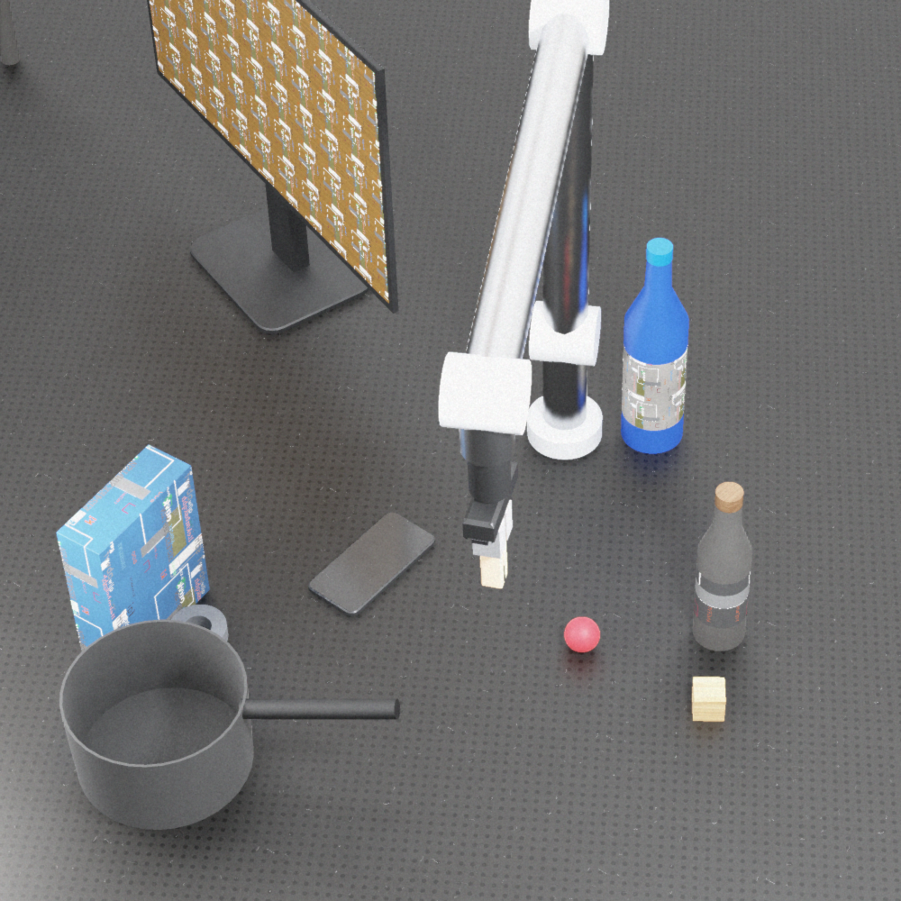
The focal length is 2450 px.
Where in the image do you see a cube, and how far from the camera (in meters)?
(708, 698), 2.679 meters

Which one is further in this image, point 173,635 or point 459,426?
point 173,635

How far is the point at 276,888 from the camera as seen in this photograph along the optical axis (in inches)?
100.88

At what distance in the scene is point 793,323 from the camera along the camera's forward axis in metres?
3.144

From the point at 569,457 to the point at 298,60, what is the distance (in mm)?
576

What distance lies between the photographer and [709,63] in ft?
11.584

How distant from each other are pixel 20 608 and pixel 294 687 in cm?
34.7

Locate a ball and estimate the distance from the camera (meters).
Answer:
[582,634], 2.746 meters

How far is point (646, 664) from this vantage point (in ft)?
9.050

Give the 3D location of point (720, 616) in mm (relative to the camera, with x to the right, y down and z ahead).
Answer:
(301, 185, 2726)

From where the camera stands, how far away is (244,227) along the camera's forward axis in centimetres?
329.1

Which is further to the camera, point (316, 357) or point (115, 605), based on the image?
point (316, 357)

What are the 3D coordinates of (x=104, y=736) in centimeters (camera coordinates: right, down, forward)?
(-38.2, 31.6, 270.4)

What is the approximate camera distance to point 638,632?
2.792m

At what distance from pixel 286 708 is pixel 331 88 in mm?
740

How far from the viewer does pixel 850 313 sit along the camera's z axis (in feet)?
10.348

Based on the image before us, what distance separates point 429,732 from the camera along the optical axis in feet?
8.857

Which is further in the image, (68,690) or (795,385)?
(795,385)

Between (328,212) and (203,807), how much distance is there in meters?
0.788
